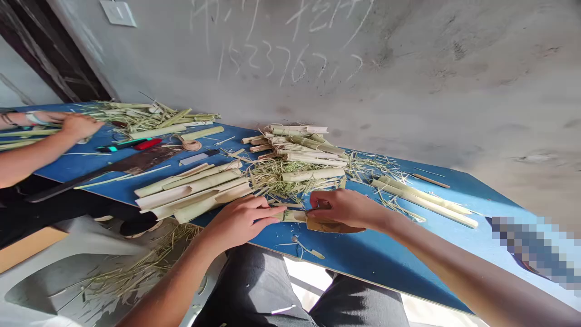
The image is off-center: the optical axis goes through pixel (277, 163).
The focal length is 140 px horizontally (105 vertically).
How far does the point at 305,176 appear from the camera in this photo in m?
0.419

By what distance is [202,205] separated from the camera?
287 mm

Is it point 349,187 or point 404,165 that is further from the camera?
point 404,165

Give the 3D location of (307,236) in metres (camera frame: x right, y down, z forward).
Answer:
(0.060, 0.193, 0.287)

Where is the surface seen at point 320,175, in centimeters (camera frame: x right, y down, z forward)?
(13.6, 4.7, 44.9)

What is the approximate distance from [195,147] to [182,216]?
1.084 ft

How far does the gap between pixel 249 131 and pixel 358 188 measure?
0.587m

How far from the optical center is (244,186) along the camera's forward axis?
14.60 inches

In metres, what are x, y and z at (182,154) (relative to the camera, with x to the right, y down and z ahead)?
(-0.316, -0.044, 0.477)

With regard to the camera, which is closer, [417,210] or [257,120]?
[417,210]

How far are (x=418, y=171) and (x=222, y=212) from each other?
0.748 metres

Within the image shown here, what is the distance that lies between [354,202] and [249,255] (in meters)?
0.406

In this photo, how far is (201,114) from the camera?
72.4 cm

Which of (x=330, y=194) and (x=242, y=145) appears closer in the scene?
(x=330, y=194)

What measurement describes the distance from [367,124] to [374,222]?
59.1cm

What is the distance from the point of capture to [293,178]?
40.2cm

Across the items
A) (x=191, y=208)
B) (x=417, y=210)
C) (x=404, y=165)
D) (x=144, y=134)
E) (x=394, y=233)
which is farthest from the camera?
(x=404, y=165)

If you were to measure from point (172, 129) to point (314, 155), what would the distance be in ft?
1.973

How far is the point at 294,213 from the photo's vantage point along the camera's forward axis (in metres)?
0.313

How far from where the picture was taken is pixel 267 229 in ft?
0.944

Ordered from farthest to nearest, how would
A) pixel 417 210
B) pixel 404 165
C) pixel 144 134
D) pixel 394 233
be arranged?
pixel 404 165 > pixel 144 134 > pixel 417 210 > pixel 394 233

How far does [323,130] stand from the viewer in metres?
0.632

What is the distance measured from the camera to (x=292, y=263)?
0.499 meters
